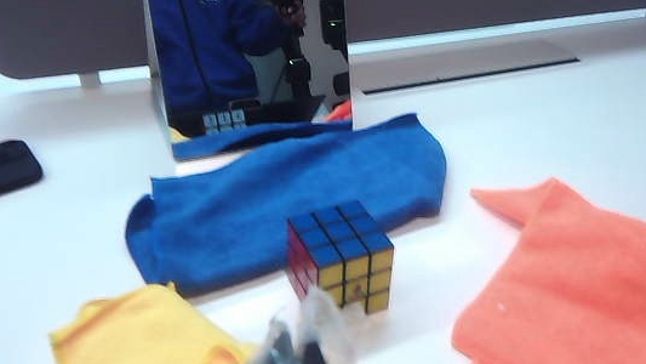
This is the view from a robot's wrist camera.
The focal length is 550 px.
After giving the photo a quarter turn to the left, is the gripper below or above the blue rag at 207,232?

Above.

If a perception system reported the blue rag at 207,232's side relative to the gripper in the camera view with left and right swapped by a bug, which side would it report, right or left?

Right.

